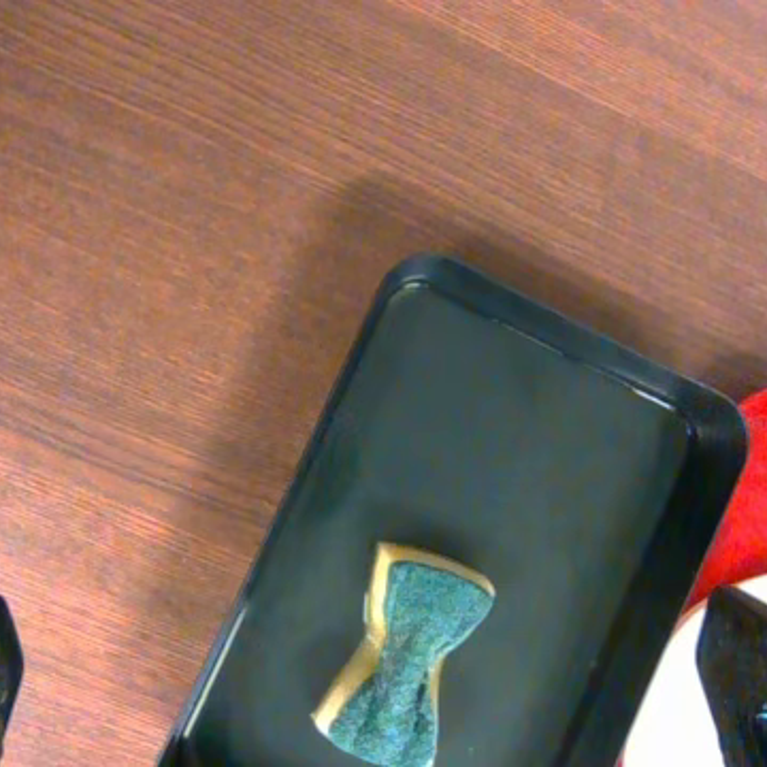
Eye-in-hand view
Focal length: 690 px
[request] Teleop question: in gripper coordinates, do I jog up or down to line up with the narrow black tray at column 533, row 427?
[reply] Down
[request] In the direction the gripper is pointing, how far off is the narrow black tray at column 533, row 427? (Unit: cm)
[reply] 23.0 cm
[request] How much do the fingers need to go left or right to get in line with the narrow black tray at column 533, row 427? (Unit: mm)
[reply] Right by 84 mm
